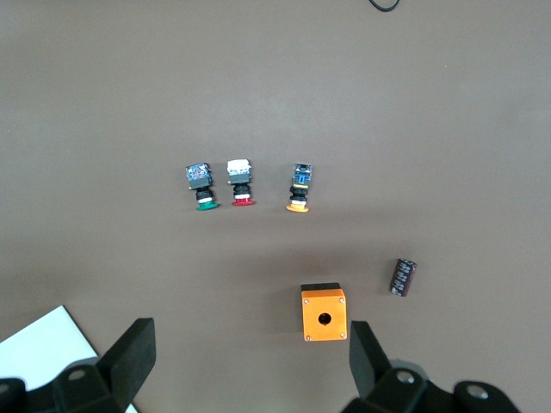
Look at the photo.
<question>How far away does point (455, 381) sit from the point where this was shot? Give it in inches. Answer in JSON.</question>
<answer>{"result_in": 25.1}</answer>
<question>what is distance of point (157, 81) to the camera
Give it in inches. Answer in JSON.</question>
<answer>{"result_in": 22.3}</answer>
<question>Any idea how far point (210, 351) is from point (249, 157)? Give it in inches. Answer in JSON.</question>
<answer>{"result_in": 14.9}</answer>
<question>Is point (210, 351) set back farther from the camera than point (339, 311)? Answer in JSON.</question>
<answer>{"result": true}</answer>
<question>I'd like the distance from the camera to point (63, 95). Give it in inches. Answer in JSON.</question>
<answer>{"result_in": 22.6}</answer>
